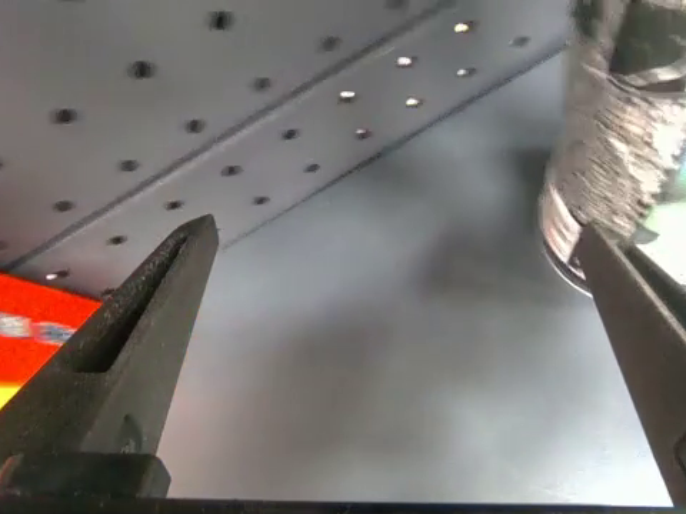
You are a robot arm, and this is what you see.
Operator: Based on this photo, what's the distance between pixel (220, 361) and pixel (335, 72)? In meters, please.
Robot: 0.116 m
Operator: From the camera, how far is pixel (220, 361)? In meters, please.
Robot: 0.184 m
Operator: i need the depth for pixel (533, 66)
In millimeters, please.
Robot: 203 mm
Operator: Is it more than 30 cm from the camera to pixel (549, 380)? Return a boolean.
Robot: false
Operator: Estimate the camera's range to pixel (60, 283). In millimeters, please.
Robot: 181 mm
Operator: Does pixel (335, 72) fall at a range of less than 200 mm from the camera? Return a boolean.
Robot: true
